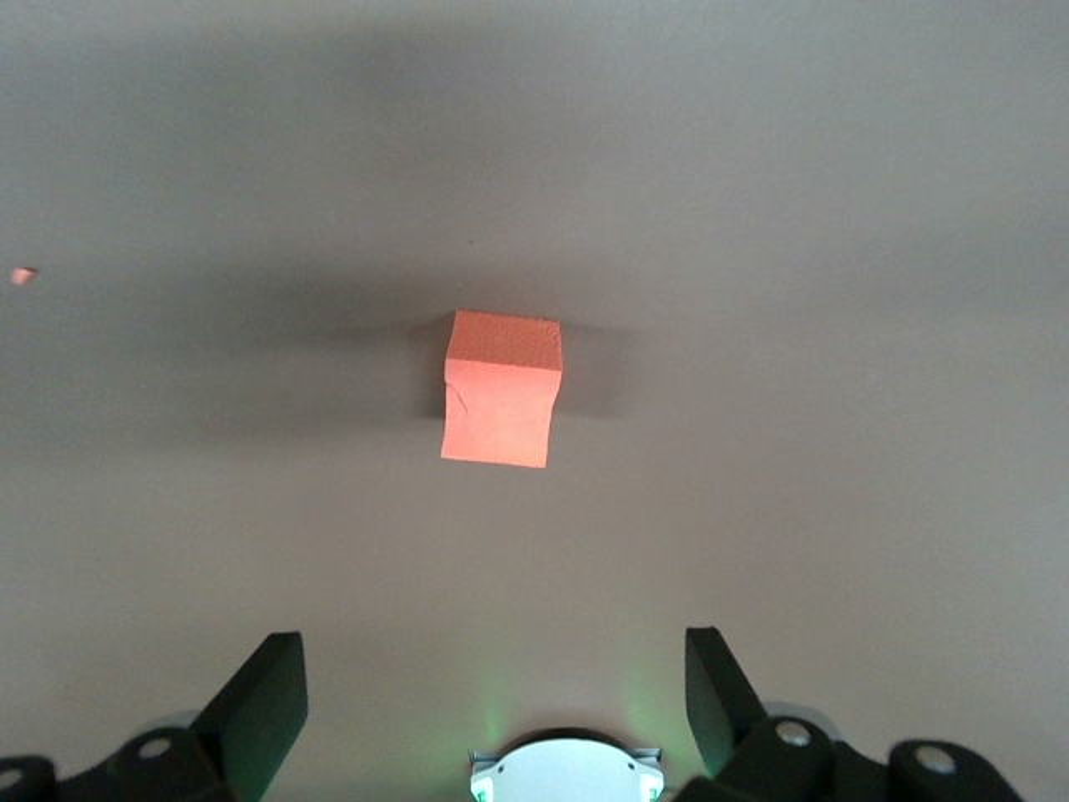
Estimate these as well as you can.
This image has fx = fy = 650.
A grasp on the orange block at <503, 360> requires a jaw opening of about 0.055 m.
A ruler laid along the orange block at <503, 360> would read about 0.082 m.
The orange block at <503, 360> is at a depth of 0.327 m.
